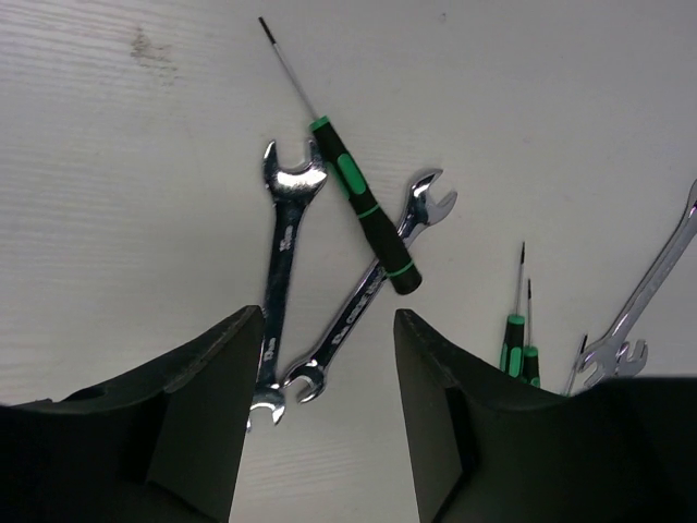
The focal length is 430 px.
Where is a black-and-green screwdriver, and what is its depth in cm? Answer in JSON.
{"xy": [365, 223], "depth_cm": 21.1}
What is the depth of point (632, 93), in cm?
26.0
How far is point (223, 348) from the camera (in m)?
0.105
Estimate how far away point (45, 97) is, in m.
0.166
